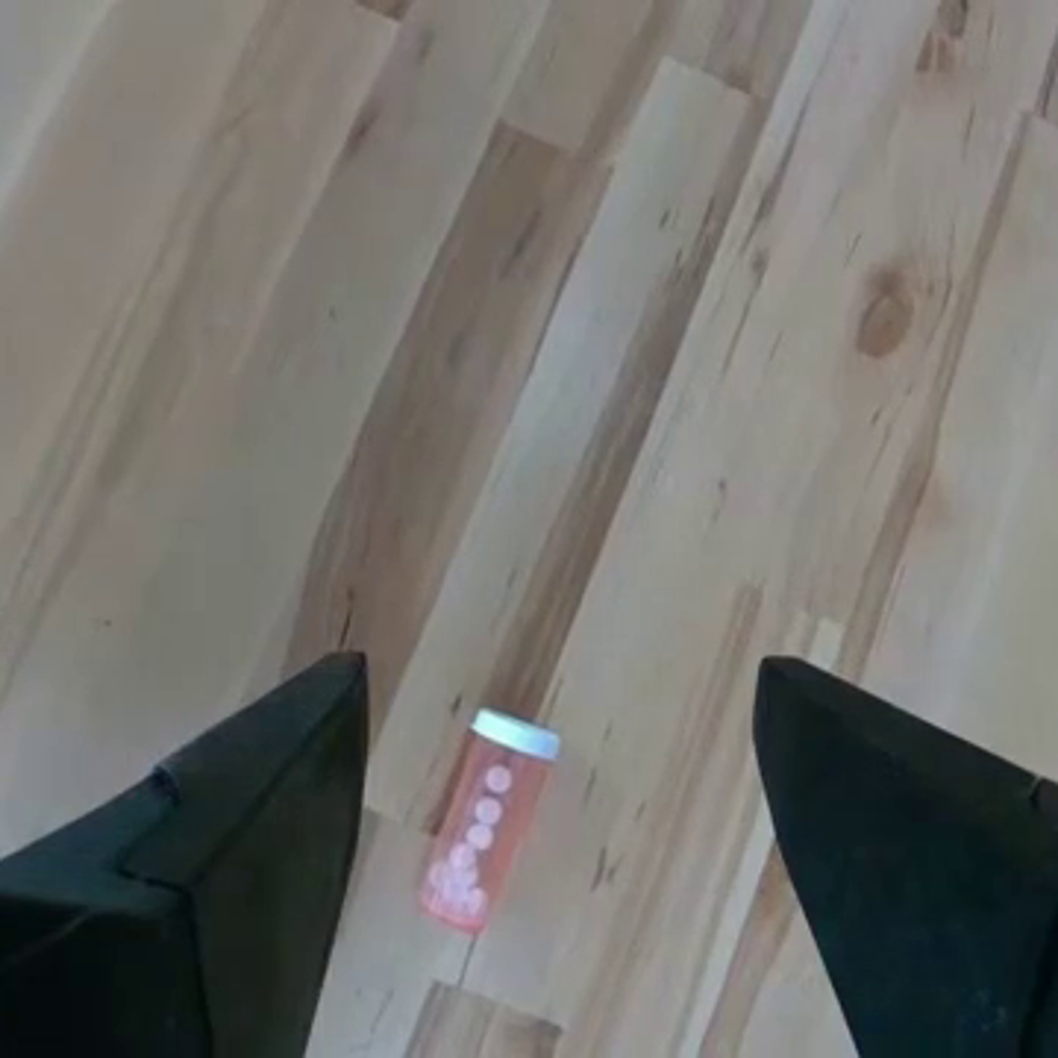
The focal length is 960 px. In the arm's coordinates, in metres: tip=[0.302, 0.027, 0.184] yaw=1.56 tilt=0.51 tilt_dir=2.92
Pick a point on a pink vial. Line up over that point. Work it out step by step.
Pink vial: pixel (509, 750)
Spot straight below the gripper: (458, 688)
Gap right in the image ≈ 0.016 m
Gap up in the image ≈ -0.020 m
Image right, in the arm's axes = (cos(yaw), sin(yaw)) = (cos(1.56), sin(1.56)) = (0.011, 1.000)
Image up, in the arm's axes = (-sin(yaw), cos(yaw)) = (-1.000, 0.011)
Move = gap right · image right + gap up · image up = 0.016 · (0.011, 1.000) + (-0.020) · (-1.000, 0.011) = (0.020, 0.016) m
Target = tip + move = (0.302, 0.027) + (0.020, 0.016) = (0.322, 0.043) m
Distance to move = √(0.020² + 0.016²) = 0.026 m
Lined up to begin with (within 0.02 m)? 0.026 ≥ 0.02, so no
